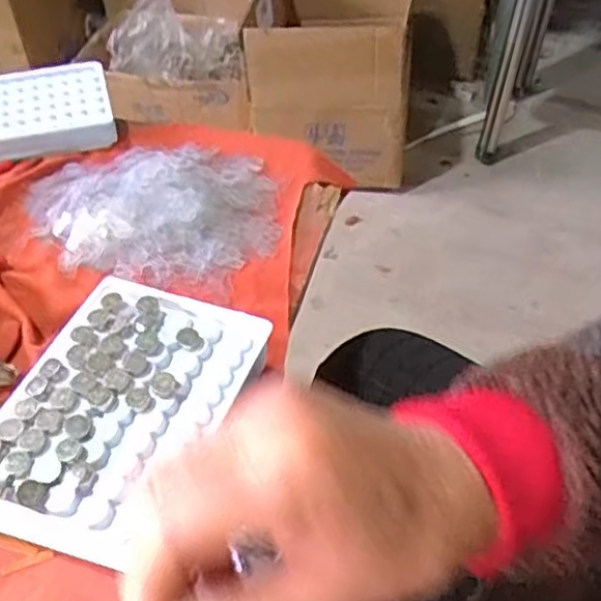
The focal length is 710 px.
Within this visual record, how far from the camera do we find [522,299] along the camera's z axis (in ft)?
3.896

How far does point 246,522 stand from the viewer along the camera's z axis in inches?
7.60

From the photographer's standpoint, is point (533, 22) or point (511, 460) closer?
point (511, 460)

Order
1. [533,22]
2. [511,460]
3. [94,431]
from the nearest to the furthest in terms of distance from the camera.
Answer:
[511,460], [94,431], [533,22]

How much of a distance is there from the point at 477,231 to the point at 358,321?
1.082 feet

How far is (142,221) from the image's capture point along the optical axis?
1.468 ft

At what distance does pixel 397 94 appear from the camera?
128.6 cm

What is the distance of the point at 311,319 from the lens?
114.0cm

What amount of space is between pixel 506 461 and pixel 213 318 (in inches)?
6.48

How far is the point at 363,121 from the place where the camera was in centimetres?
129.1

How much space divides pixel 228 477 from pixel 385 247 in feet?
3.614

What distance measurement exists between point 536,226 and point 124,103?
883 millimetres

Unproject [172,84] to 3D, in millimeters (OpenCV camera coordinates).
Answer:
(-260, -436, 1440)

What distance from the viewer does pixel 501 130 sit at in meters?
1.524

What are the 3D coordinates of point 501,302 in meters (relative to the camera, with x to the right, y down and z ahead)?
(0.333, 0.004, 1.189)

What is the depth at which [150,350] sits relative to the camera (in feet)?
1.085

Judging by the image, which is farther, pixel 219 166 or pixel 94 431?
pixel 219 166

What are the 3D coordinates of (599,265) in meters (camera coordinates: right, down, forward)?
(0.512, -0.058, 1.236)

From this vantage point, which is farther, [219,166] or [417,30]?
[417,30]

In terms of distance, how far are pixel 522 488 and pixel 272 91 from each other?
3.754 ft

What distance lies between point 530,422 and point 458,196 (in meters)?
1.175

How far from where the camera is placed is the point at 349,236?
1.307 meters

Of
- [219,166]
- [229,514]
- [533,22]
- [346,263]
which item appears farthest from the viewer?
[533,22]
